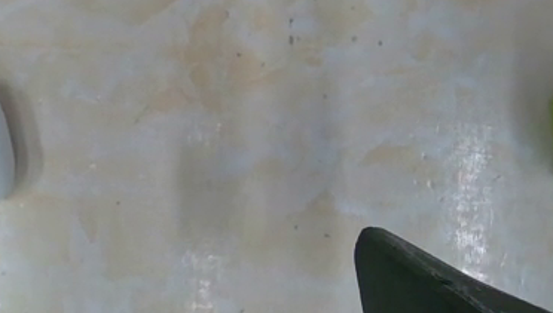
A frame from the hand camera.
The spot at (x=312, y=257) sits 272 millimeters from the camera.
Looking through the camera, the spot at (x=85, y=119) is about 274 millimeters away.
Seen from the camera, the spot at (x=225, y=196) lies at a depth of 273 millimeters.
